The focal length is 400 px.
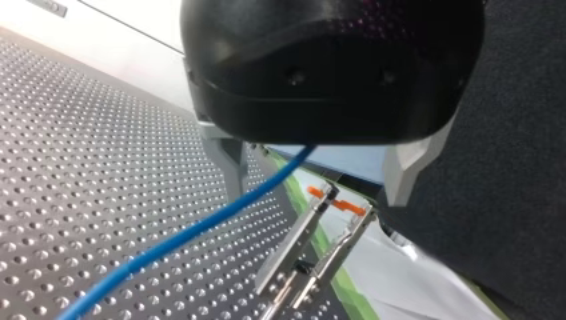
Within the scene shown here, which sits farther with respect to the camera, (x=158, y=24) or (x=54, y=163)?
(x=158, y=24)

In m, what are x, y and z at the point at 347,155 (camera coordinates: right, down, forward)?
(0.149, -0.043, 1.004)

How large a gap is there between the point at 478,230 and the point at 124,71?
97.0 centimetres

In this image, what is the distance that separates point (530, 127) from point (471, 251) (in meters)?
0.265

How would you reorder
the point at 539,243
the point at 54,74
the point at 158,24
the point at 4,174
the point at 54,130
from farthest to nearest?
the point at 158,24 > the point at 539,243 > the point at 54,74 > the point at 54,130 > the point at 4,174

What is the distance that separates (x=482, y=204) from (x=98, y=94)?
0.723 metres

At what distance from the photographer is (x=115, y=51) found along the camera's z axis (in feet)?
3.599

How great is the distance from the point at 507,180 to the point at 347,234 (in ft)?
2.364

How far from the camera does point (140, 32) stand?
1.097 metres

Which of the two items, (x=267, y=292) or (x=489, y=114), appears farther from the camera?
(x=489, y=114)

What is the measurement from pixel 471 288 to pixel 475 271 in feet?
0.136

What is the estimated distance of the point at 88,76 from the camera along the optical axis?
2.151 ft

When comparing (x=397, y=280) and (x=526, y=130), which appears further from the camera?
(x=526, y=130)

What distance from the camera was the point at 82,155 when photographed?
42.9cm

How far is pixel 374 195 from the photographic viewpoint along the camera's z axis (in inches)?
39.90

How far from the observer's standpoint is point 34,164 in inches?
14.51

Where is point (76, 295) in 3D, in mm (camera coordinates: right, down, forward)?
(-141, 82, 272)

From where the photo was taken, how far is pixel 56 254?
29.0cm

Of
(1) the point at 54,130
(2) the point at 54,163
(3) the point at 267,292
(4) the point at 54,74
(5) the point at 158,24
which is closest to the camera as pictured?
(3) the point at 267,292

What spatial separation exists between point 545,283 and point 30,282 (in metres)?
0.841

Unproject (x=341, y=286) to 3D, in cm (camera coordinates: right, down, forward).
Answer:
(6.4, 13.5, 48.3)

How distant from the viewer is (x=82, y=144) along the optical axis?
1.484ft

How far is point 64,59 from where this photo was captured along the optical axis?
2.190 feet
